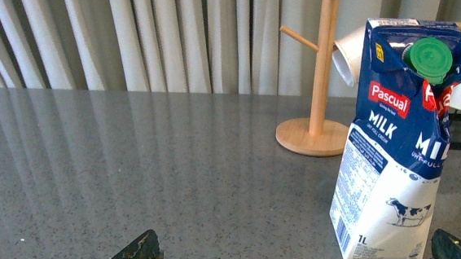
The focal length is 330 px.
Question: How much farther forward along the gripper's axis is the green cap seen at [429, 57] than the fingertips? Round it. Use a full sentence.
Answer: Projected onto the approach axis, the distance from the fingertips to the green cap seen at [429, 57] comes to 0.15 m.

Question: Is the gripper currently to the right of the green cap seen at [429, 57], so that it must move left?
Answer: no

